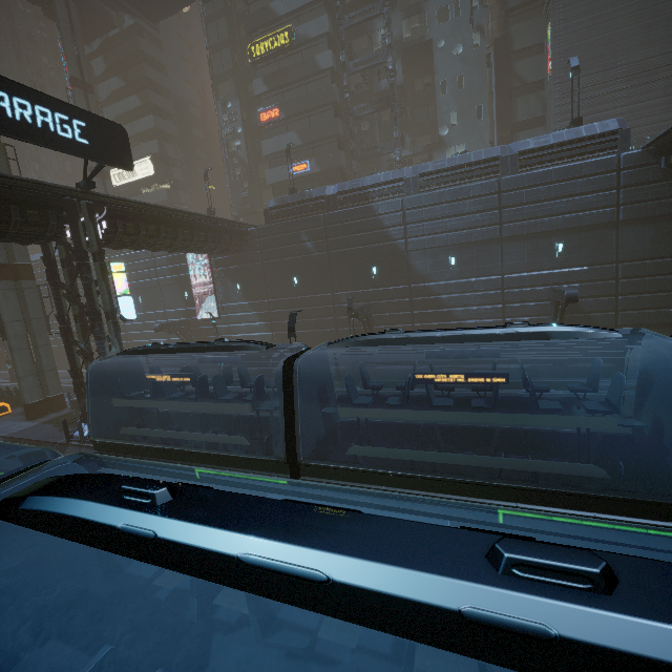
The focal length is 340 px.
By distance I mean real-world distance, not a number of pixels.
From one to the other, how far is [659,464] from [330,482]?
7.16 metres

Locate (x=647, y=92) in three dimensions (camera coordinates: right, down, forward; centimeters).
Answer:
(2386, -1863, 2575)

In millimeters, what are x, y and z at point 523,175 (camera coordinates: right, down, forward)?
(11348, -9695, 20344)

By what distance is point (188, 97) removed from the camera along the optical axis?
161 feet

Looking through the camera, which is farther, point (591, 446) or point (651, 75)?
point (651, 75)

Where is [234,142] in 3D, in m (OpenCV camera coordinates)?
(-11.83, -22.61, 39.22)

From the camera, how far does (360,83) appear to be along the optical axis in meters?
34.6

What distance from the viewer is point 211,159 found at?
52.9 m

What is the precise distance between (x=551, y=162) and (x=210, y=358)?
2236cm

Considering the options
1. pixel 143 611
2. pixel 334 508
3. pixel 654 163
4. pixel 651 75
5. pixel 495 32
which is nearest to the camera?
pixel 334 508

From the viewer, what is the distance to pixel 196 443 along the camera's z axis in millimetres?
12289

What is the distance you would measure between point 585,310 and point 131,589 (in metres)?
24.6

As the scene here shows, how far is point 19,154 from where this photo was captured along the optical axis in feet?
197

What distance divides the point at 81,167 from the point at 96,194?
62.0m

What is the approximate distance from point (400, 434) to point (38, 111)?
17519mm

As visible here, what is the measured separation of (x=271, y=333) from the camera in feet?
95.3

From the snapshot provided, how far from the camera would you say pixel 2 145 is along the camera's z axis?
845 inches

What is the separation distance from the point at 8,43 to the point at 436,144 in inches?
2771

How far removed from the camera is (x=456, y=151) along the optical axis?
32.5 m

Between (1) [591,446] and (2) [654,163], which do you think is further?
(2) [654,163]

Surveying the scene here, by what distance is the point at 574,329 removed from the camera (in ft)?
22.7

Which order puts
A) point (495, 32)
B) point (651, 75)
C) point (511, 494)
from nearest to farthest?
point (511, 494) < point (651, 75) < point (495, 32)

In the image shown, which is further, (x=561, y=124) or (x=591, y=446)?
(x=561, y=124)
